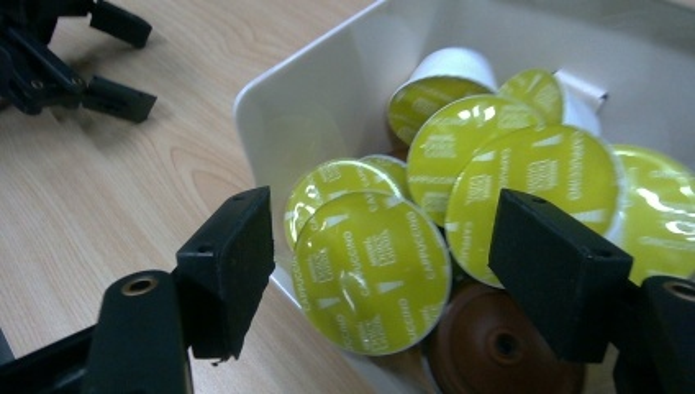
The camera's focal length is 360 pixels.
Operator: Estimate the distance between the camera and point (612, 301).
Robot: Point (612, 301) sits about 0.064 metres away.
Operator: Tell which is farther away: point (33, 209) or point (299, 45).
Robot: Point (299, 45) is farther.
Operator: How far back from the lens is point (513, 273)?
Robot: 0.082 metres from the camera.
Operator: What is the distance between the camera and point (381, 247)?
Robot: 0.118 metres from the camera.
